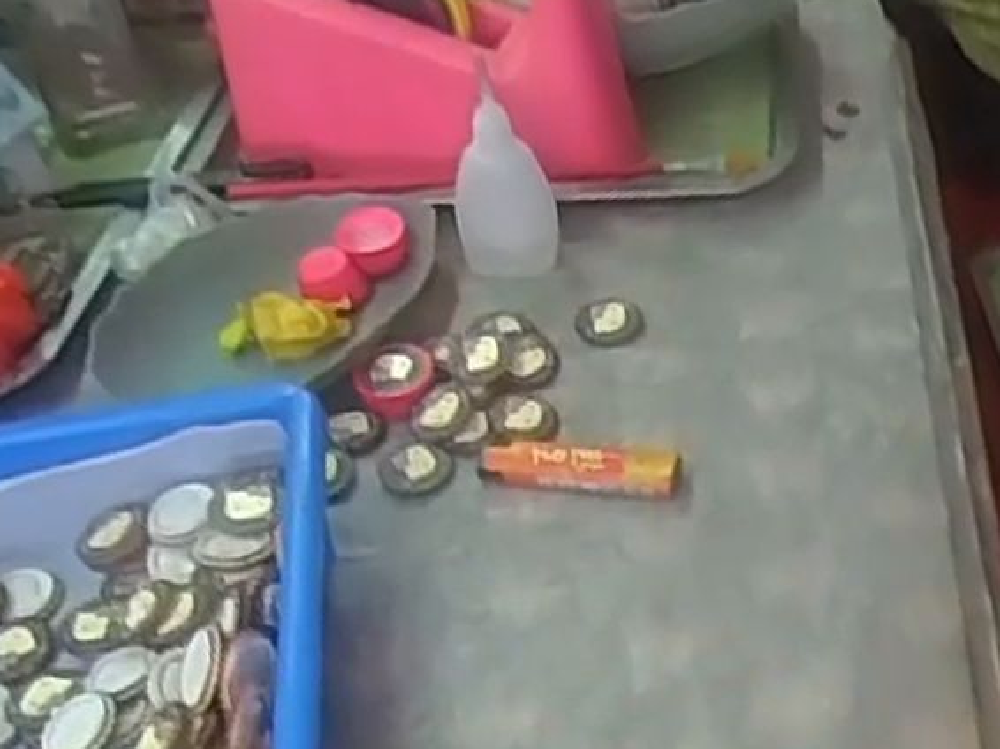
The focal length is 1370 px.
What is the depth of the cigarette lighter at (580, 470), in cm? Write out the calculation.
Edge pixels: (479, 460), (683, 478)
Actual size ≈ 8.0 cm
Apparent size = √((683 - 479)² + (478 - 460)²) = 205 px
Distance from the camera = focal length · actual size / apparent size = 1370 · 8.0 / 205 = 53.5 cm
